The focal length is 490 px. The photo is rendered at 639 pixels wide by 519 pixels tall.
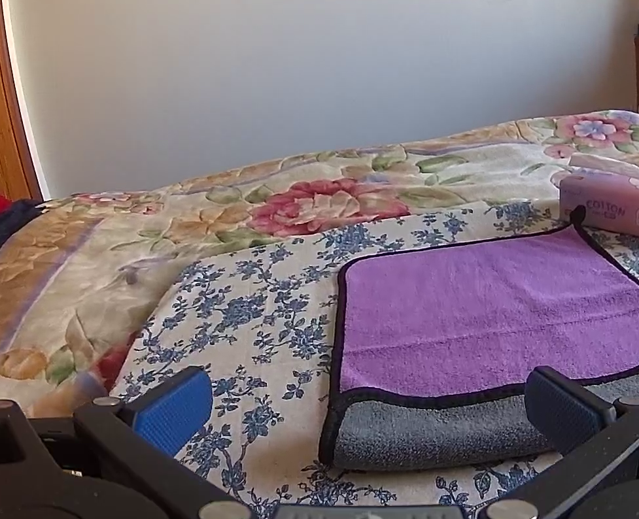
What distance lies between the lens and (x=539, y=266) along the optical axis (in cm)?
46.3

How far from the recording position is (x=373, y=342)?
396 mm

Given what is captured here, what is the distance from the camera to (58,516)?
0.183ft

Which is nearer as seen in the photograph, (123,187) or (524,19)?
(524,19)

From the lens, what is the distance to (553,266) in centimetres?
45.7

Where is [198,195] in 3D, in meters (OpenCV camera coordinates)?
(-0.250, -0.131, 0.975)

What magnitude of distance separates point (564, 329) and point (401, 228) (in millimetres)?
299

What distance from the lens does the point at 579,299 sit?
0.39m

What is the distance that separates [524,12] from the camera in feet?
5.04

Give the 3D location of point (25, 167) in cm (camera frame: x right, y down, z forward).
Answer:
(-120.9, -36.8, 169.8)

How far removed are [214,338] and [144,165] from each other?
1555mm

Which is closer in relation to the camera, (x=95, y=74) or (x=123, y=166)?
(x=95, y=74)

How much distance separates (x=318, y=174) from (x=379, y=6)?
978 mm

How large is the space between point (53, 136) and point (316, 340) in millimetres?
1835

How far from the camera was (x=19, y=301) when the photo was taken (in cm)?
59.8

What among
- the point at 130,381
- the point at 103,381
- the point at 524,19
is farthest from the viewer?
the point at 524,19

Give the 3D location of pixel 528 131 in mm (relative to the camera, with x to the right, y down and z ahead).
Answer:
(454, -284, 976)

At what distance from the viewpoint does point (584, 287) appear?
1.335ft

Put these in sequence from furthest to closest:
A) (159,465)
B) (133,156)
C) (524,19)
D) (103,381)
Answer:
(133,156), (524,19), (103,381), (159,465)

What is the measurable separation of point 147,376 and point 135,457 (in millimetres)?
363

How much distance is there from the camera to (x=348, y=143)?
1.78 m

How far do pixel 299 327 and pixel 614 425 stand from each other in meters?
0.38
